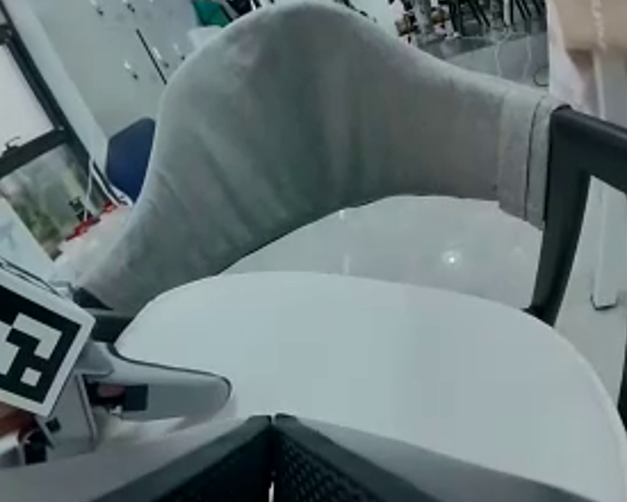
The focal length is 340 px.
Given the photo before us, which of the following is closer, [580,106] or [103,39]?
[580,106]

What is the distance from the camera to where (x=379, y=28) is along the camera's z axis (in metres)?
0.327

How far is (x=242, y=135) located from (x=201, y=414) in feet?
1.054

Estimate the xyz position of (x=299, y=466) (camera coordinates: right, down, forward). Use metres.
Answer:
(-0.003, 0.062, 0.090)

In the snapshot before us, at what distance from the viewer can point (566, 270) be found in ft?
0.927

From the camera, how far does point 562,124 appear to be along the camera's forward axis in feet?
0.678

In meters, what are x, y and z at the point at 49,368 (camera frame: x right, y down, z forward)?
(-0.140, 0.064, 0.148)

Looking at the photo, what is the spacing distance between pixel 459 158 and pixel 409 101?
7.6 cm

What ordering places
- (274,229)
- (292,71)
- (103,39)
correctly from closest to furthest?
(292,71)
(274,229)
(103,39)

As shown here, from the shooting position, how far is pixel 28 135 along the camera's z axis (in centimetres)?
166.6

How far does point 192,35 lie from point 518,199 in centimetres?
272.0

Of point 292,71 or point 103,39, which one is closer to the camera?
point 292,71

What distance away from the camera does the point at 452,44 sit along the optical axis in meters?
2.908

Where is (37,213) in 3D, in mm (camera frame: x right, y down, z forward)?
(-1749, -236, 1781)

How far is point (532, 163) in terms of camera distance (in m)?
0.250

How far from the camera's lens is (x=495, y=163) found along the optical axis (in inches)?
11.52

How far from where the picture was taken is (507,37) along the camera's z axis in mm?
2353

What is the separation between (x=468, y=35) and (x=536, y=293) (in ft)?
12.199

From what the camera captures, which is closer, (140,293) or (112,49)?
(140,293)

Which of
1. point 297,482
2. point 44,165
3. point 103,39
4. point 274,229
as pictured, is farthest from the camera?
point 44,165

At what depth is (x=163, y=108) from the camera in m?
0.398

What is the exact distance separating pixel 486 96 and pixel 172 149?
355 mm

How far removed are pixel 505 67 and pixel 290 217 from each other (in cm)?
271.3
